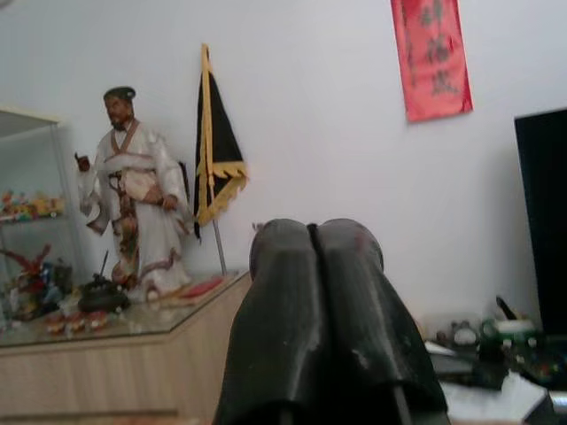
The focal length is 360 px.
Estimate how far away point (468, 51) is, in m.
1.078
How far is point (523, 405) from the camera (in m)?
0.747
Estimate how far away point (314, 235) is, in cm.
8.8
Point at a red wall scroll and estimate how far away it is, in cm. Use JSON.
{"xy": [431, 55], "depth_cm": 110.3}
